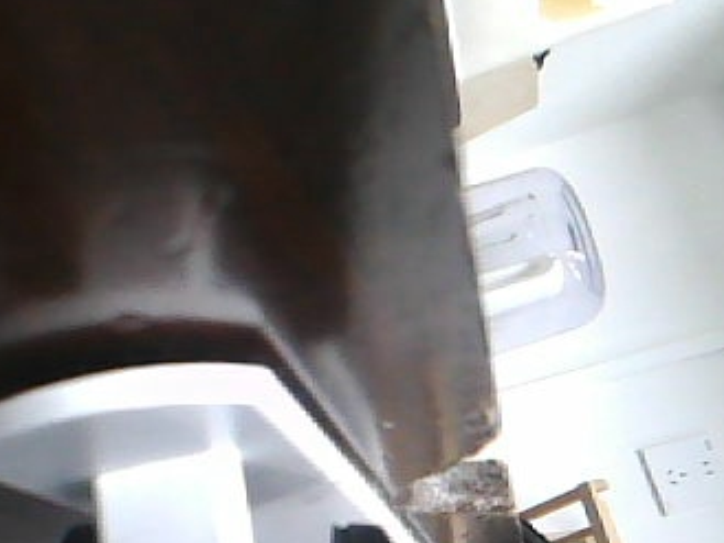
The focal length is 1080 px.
Find the distance between the point at (196, 80) and the camera. In centimeters, please. Answer in a sentence.
The point at (196, 80) has a depth from the camera of 6.6cm.
Who is nearer to the camera, the point at (362, 363) or the point at (23, 62)? Answer in a sentence.
Of the point at (362, 363) and the point at (23, 62), the shallower in depth is the point at (23, 62).
Distance of the point at (298, 511) from the lens? In centimeters, please. Tell me briefly.
The depth of the point at (298, 511) is 13.2cm.
quick q: the point at (183, 346) under 20cm from the cam?
yes
Measure how far the point at (227, 201) and the point at (313, 451) are from each other. In centimeters, please. Answer in a sentence.
The estimated distance from the point at (313, 451) to the point at (227, 201) is 4.1cm.
Find the distance between the point at (227, 201) and the camera. In centimeters, please. Answer in a sentence.
The camera sees the point at (227, 201) at a depth of 7.9cm.
